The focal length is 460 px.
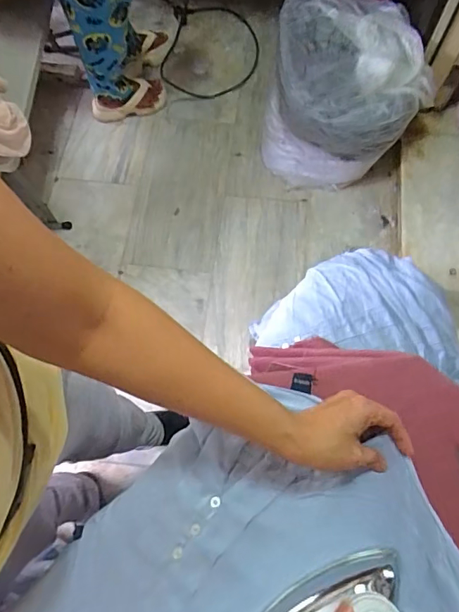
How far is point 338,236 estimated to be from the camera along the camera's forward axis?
1518 millimetres

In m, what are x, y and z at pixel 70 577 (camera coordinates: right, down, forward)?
(-0.164, 0.279, 0.504)

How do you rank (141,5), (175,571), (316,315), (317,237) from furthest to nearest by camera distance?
1. (141,5)
2. (317,237)
3. (316,315)
4. (175,571)

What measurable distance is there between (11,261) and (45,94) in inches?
65.07

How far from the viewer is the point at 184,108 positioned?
66.60 inches

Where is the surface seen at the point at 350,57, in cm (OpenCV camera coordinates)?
(38.4, -78.6, 138.1)

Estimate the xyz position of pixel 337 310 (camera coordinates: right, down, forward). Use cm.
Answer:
(20.3, 0.5, 85.3)

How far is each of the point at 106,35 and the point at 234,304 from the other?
34.63 inches

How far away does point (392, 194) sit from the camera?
1.54 metres

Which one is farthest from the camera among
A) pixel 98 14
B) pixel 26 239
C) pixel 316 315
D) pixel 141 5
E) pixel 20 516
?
pixel 141 5

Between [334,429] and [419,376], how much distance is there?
16.8cm

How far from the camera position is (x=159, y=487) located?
1.703 ft

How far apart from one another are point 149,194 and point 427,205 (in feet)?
3.17

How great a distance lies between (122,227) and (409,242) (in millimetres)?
953

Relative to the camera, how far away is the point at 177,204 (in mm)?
1568

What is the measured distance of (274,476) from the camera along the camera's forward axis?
0.52 m

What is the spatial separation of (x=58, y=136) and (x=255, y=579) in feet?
5.26

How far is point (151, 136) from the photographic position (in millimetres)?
1626

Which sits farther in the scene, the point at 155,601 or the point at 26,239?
the point at 155,601

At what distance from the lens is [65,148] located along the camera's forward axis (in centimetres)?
161.3

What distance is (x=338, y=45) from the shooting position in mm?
1345

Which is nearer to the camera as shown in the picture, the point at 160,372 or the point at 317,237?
the point at 160,372

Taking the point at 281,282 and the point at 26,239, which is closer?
the point at 26,239
